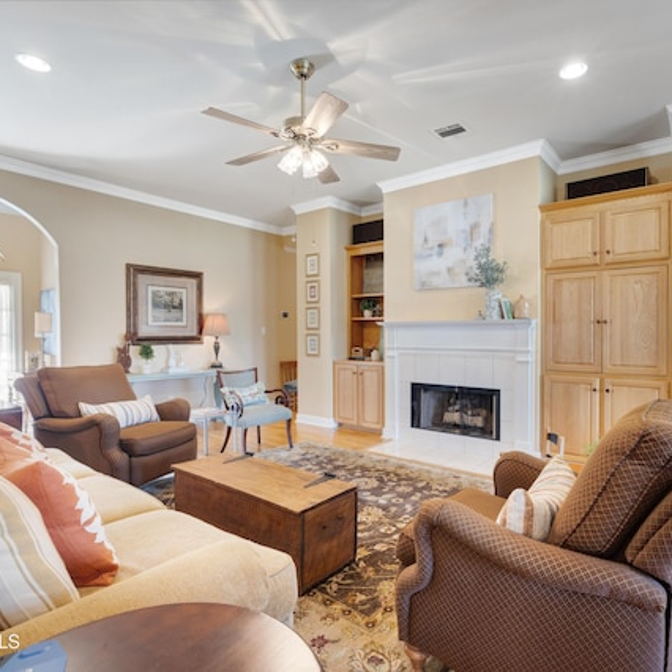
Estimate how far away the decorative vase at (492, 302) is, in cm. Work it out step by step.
Edges: (493, 288), (493, 319)
Actual size ≈ 29.8 cm
Size in the image = 319 − 288 = 31 px
Focal length ≈ 430 px
Distance from the camera = focal length × actual size / size in the image = 430 × 29.8 / 31 = 413.4 cm
